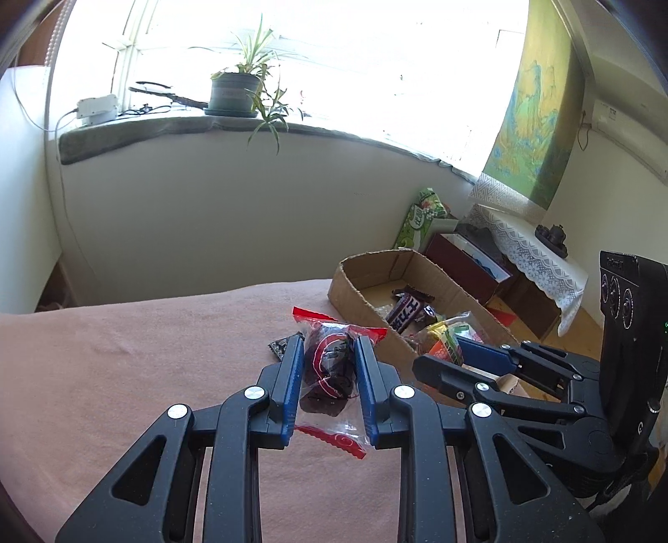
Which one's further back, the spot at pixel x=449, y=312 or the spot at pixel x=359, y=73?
the spot at pixel x=359, y=73
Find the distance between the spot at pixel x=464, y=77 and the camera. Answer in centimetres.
133.6 cm
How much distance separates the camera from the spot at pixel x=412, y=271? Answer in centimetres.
42.1 cm
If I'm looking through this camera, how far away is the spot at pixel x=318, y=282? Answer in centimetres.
38.9 cm
